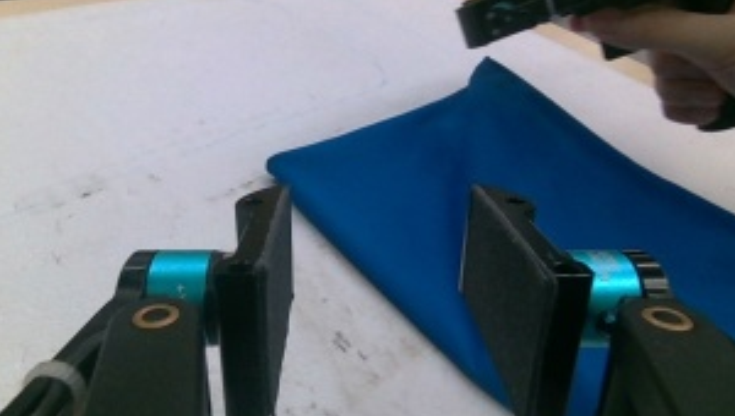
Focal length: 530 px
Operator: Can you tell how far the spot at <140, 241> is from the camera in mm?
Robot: About 224 millimeters
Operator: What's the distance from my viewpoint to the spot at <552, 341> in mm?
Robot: About 82 millimeters
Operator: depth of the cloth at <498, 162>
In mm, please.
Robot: About 311 millimeters
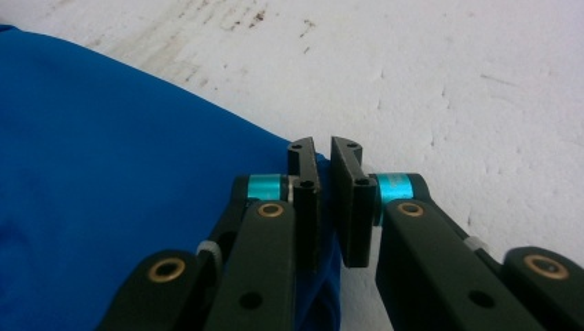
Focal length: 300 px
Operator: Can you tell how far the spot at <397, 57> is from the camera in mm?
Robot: About 146 millimeters
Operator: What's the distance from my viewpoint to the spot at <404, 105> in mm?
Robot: About 132 millimeters
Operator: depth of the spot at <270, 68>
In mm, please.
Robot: About 156 millimeters
